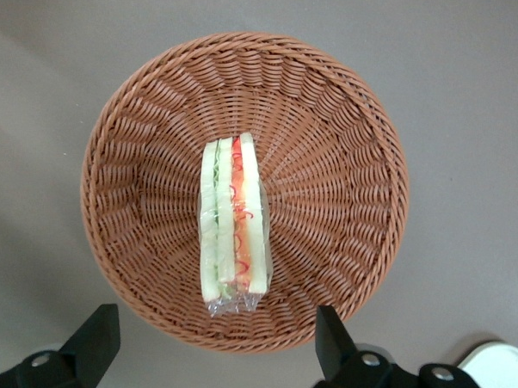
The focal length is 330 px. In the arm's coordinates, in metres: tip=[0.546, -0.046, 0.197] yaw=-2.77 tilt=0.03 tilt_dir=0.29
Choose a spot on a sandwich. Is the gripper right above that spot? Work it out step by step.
Sandwich: pixel (234, 224)
Going straight down, the gripper lands at: (231, 258)
Offset right in the picture ~ 0.002 m
Offset up in the picture ~ 0.021 m
Picture right, in the arm's axes = (cos(yaw), sin(yaw)) = (cos(-2.77), sin(-2.77)) = (-0.932, -0.363)
Picture up, in the arm's axes = (-sin(yaw), cos(yaw)) = (0.363, -0.932)
Move = offset right * picture right + offset up * picture up = 0.002 * (-0.932, -0.363) + 0.021 * (0.363, -0.932) = (0.006, -0.020) m
New position = tip + move = (0.546, -0.046) + (0.006, -0.020) = (0.552, -0.066) m
Distance to move = sqrt(0.006**2 + (-0.020)**2) = 0.021 m
Lined up (within 0.02 m)? 0.021 >= 0.02, so no
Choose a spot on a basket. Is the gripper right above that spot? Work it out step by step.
Basket: pixel (346, 156)
Going straight down, the gripper lands at: (231, 258)
Offset right in the picture ~ 0.108 m
Offset up in the picture ~ 0.068 m
Picture right, in the arm's axes = (cos(yaw), sin(yaw)) = (cos(-2.77), sin(-2.77)) = (-0.932, -0.363)
Picture up, in the arm's axes = (-sin(yaw), cos(yaw)) = (0.363, -0.932)
Move = offset right * picture right + offset up * picture up = 0.108 * (-0.932, -0.363) + 0.068 * (0.363, -0.932) = (-0.076, -0.103) m
New position = tip + move = (0.546, -0.046) + (-0.076, -0.103) = (0.470, -0.149) m
Distance to move = sqrt((-0.076)**2 + (-0.103)**2) = 0.128 m
Lined up (within 0.02 m)? 0.128 >= 0.02, so no
